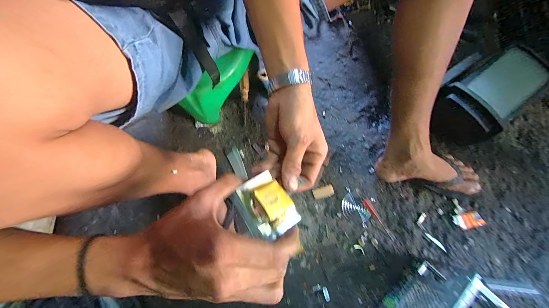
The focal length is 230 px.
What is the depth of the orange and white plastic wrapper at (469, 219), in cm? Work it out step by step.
Opposite edges: (455, 224), (481, 217)
True span ≈ 7.0 cm
Apparent span = sqrt((481 - 455)^2 + (224 - 217)^2) = 27 px
Depth = focal length * true span / apparent span = 230 * 7.0 / 27 = 59.6 cm
